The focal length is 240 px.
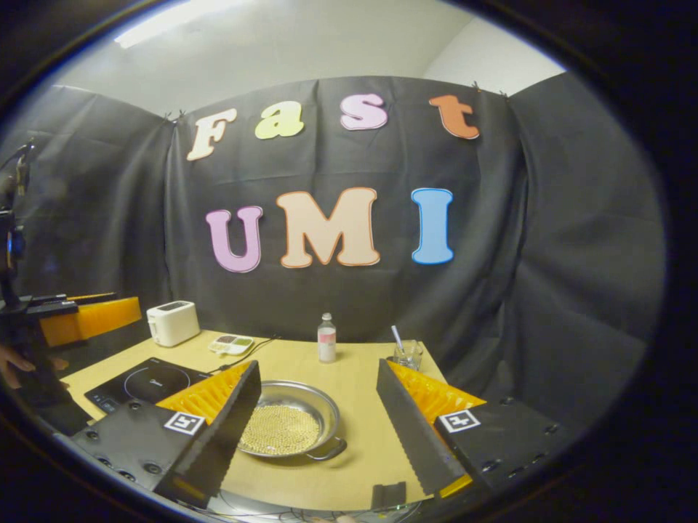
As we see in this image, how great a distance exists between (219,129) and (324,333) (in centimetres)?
111.5

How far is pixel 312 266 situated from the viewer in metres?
0.87

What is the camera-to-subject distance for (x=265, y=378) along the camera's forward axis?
22.78 inches

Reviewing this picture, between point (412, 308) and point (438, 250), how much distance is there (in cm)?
26.9

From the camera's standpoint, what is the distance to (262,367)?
63.6 centimetres

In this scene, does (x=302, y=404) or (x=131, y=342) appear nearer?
(x=302, y=404)

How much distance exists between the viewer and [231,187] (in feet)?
2.78

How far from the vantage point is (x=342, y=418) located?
0.43 meters

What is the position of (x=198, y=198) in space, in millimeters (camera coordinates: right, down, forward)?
(-661, -330, 850)

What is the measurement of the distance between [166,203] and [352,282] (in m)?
0.96

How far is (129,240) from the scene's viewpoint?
626 mm

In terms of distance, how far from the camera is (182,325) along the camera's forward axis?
2.322 ft

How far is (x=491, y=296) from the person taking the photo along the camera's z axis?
0.85m

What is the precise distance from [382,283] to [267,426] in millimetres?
663

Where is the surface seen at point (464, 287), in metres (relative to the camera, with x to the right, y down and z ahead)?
(0.467, 0.111, 0.849)

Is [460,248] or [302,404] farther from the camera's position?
[460,248]

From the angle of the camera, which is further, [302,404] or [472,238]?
[472,238]
